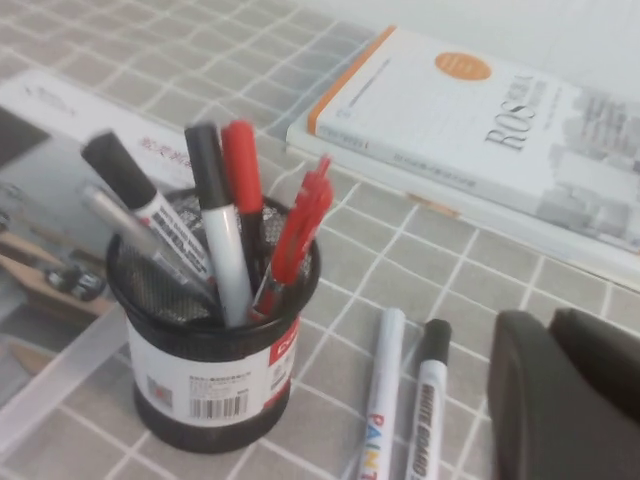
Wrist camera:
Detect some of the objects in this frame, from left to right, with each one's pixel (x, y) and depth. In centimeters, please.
white paint marker: [105, 152]; 23.8 cm
silver pen: [134, 233]; 25.6 cm
black mesh pen holder: [202, 385]; 26.0 cm
white paint marker: [212, 184]; 27.3 cm
red pen: [238, 139]; 26.9 cm
red pen: [314, 199]; 26.2 cm
white paint marker: [375, 460]; 30.3 cm
white paint marker: [428, 419]; 31.5 cm
white book: [543, 146]; 46.4 cm
white book: [606, 260]; 42.0 cm

